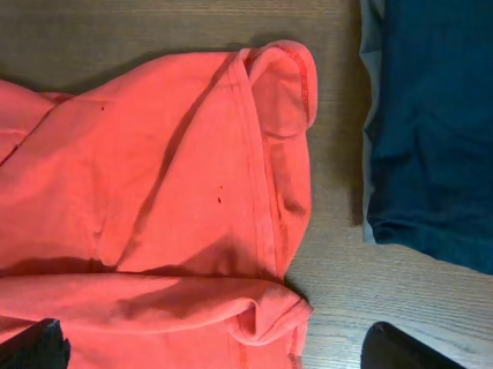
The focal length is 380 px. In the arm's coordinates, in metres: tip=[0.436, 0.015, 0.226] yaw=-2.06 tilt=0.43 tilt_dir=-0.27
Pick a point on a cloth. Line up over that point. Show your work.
Cloth: pixel (99, 209)
Spot straight below the gripper: (241, 241)
Gap right in the image ≈ -0.124 m
Gap up in the image ≈ 0.026 m
Image right, in the arm's axes = (cos(yaw), sin(yaw)) = (cos(-2.06), sin(-2.06)) = (-0.470, -0.883)
Image up, in the arm's axes = (-sin(yaw), cos(yaw)) = (0.883, -0.470)
Move = gap right * image right + gap up * image up = -0.124 * (-0.470, -0.883) + 0.026 * (0.883, -0.470) = (0.081, 0.097) m
Goal = tip + move = (0.436, 0.015) + (0.081, 0.097) = (0.517, 0.112) m
Distance to move = sqrt(0.081^2 + 0.097^2) = 0.126 m
Lined up before moving (within 0.02 m)? 0.126 >= 0.02, so no
